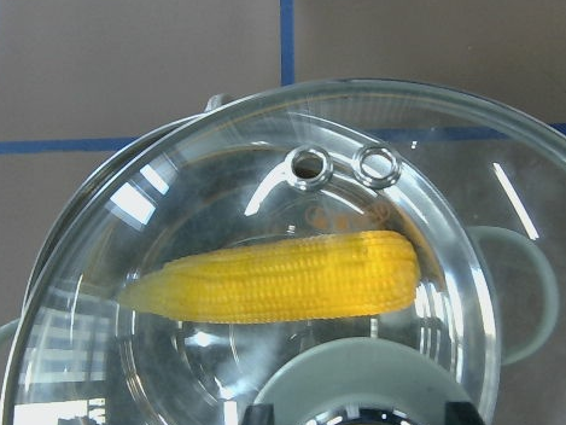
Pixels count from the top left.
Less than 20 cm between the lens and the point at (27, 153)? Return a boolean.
False
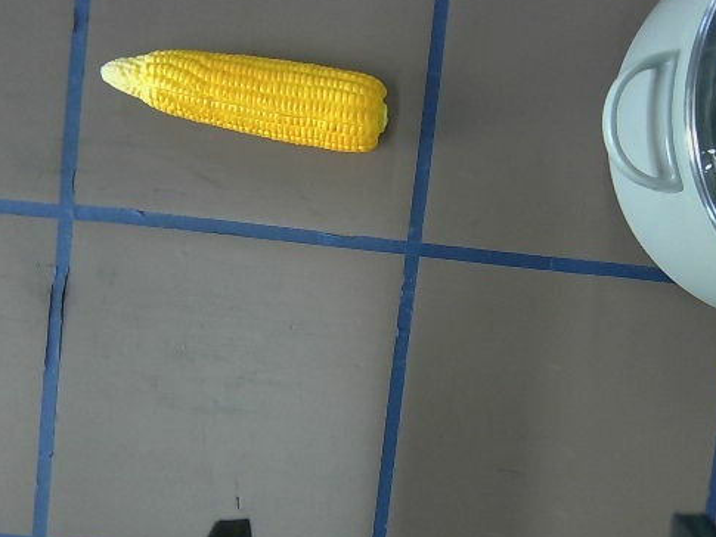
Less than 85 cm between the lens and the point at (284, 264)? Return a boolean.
True
